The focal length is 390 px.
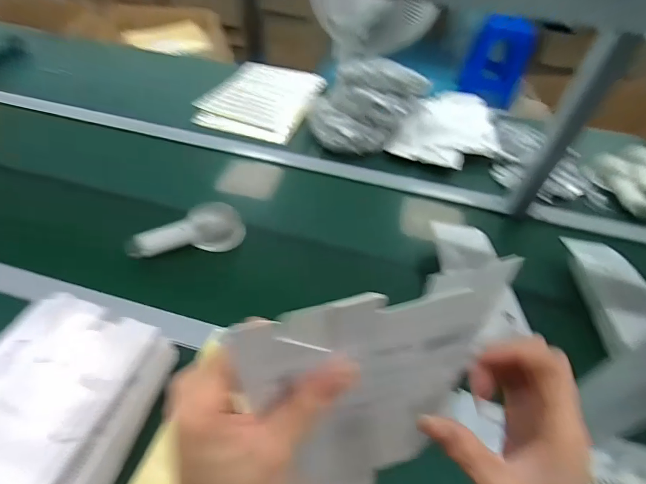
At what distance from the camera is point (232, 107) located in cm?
89.2

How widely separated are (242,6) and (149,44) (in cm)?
69.4

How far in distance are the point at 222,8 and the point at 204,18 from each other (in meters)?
0.643

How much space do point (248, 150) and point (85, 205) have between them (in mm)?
371

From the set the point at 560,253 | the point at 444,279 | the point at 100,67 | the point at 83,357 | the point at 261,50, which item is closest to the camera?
the point at 444,279

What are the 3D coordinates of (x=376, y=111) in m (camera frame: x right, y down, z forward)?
(0.117, -0.290, 0.876)

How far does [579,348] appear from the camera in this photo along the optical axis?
0.609 meters

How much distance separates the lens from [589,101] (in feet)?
1.992

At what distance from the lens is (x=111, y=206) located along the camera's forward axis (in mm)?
848

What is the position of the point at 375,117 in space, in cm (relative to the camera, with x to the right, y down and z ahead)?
(11.5, -27.8, 88.6)

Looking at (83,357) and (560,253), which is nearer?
(83,357)

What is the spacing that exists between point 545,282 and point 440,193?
275 millimetres

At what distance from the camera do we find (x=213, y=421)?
18.6 cm

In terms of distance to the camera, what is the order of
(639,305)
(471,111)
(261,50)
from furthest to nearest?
(261,50) > (471,111) > (639,305)

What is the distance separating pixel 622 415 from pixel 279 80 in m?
0.999

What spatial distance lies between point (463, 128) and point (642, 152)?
14.98 inches

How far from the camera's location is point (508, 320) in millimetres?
547

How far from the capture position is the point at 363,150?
33.81 inches

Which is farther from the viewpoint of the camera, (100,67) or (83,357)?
(100,67)

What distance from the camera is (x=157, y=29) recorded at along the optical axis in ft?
5.156

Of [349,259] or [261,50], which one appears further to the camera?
[261,50]

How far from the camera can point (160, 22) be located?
1.563 metres

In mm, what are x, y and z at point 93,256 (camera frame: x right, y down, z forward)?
(-495, 32, 819)
